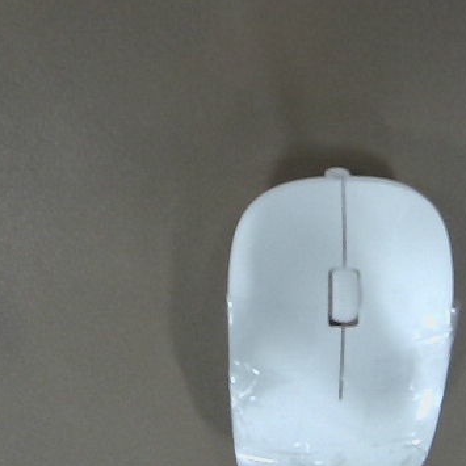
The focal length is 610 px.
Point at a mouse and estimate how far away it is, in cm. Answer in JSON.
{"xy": [343, 314], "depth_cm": 15.1}
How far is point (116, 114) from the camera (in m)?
0.147
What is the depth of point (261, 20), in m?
0.138
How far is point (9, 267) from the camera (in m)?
0.166
